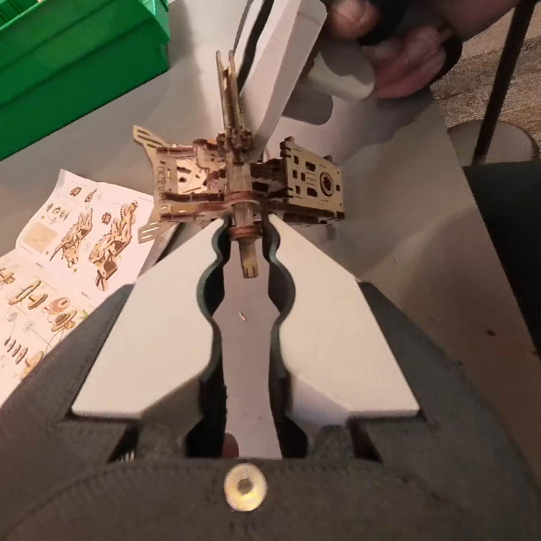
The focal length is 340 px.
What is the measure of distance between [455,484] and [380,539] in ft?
0.057

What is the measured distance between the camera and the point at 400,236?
0.618ft

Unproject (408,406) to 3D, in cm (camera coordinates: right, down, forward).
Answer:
(2.6, 2.5, 6.7)

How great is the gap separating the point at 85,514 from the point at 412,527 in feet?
0.145

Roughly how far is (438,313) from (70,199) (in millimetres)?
301

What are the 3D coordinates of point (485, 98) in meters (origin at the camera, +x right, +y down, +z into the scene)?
(0.609, -0.499, 0.979)

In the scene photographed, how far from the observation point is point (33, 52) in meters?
0.280

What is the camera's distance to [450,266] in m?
0.174

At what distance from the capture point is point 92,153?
319mm

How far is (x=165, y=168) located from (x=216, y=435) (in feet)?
0.436

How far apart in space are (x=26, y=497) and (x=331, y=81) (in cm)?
16.2

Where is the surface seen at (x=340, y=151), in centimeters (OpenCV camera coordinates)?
(4.5, -8.1, 22.3)

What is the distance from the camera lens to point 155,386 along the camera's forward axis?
0.222ft

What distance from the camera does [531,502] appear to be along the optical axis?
56 mm

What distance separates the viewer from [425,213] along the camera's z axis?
189mm

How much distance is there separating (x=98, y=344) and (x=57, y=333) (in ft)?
0.598

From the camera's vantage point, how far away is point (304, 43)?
12.6cm

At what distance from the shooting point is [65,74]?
306 mm
